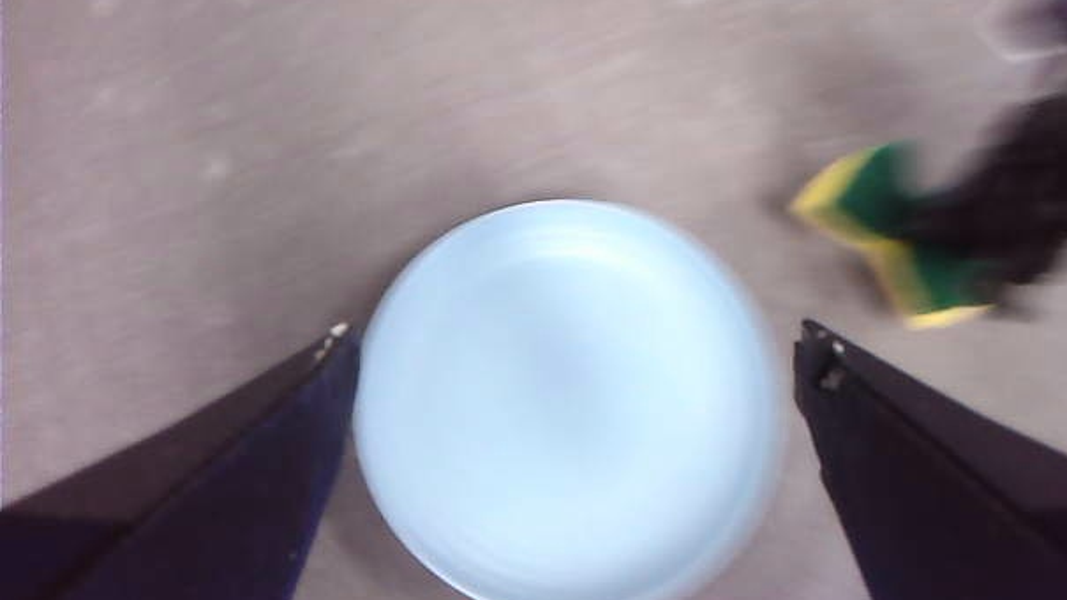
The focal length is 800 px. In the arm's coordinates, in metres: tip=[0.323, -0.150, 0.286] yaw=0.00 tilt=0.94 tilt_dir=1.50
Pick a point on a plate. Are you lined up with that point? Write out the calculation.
Plate: pixel (567, 417)
Spot straight below the gripper: (524, 597)
Error right in the picture ≈ 0.018 m
Error up in the picture ≈ 0.080 m
Picture right, in the arm's axes = (cos(yaw), sin(yaw)) = (cos(0.00), sin(0.00)) = (1.000, 0.000)
Picture up, in the arm's axes = (-sin(yaw), cos(yaw)) = (0.000, 1.000)
Move = error right * picture right + error up * picture up = 0.018 * (1.000, 0.000) + 0.080 * (0.000, 1.000) = (0.018, 0.080) m
New position = tip + move = (0.323, -0.150) + (0.018, 0.080) = (0.341, -0.070) m
Length of the move = sqrt(0.018^2 + 0.080^2) = 0.082 m
Lined up (within 0.02 m)? 0.082 >= 0.02, so no
